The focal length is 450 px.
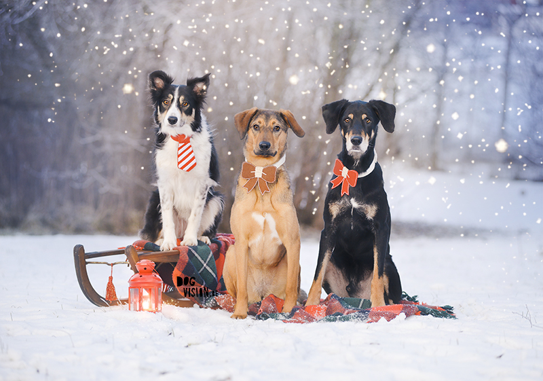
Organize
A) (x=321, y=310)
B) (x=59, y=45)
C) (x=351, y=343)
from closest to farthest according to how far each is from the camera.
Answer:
1. (x=351, y=343)
2. (x=321, y=310)
3. (x=59, y=45)

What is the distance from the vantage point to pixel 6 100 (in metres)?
8.68

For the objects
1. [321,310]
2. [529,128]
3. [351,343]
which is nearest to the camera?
[351,343]

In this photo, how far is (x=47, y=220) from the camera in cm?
887

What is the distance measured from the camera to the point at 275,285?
342 centimetres

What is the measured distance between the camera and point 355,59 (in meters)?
8.05

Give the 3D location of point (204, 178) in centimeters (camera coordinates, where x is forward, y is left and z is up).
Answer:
(368, 55, 10)

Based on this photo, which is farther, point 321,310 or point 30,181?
point 30,181

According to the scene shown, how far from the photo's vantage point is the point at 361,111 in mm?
3236

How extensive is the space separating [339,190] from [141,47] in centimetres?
622

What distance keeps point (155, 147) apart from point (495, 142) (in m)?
6.58

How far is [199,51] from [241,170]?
203 inches

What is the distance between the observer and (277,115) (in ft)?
10.8

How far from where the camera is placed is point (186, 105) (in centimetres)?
360

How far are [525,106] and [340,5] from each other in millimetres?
3612

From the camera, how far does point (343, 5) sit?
8.21 metres

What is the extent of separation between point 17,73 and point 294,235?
775cm

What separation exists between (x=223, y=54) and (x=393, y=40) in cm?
315

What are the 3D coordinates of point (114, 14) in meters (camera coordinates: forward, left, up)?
(8.07, 2.85, 3.18)

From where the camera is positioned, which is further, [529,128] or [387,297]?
[529,128]

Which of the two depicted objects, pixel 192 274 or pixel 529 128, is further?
pixel 529 128

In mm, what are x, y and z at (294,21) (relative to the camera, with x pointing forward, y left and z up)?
(7902, -415, 2997)

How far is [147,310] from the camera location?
3127 mm
